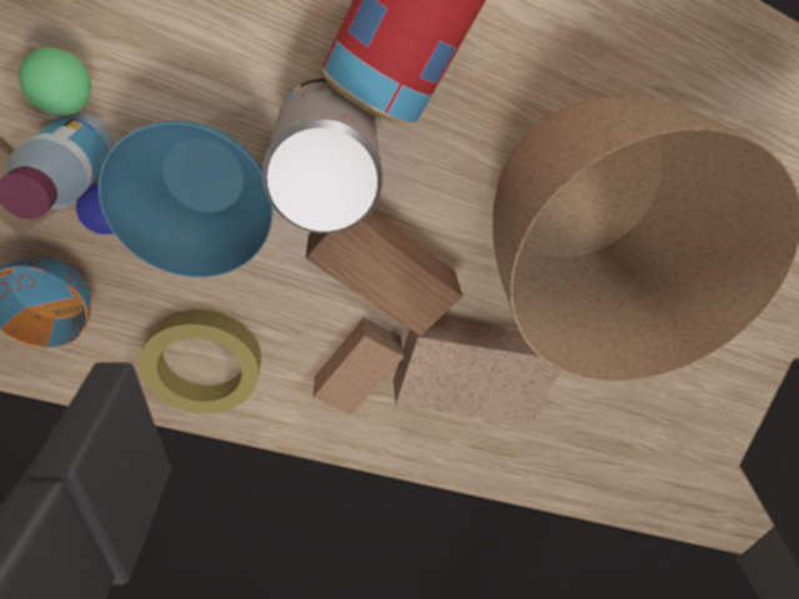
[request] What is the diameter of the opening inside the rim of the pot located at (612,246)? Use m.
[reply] 0.182 meters
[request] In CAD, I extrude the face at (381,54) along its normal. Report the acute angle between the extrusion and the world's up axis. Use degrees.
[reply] 17 degrees
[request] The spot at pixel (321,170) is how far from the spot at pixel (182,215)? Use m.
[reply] 0.167 meters
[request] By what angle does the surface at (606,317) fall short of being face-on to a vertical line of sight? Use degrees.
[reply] 82 degrees
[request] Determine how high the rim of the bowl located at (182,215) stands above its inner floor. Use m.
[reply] 0.055 meters
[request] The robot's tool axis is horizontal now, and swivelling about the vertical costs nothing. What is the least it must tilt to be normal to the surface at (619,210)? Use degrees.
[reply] 90 degrees
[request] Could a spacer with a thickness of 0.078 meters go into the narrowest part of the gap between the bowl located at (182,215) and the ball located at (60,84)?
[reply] nope
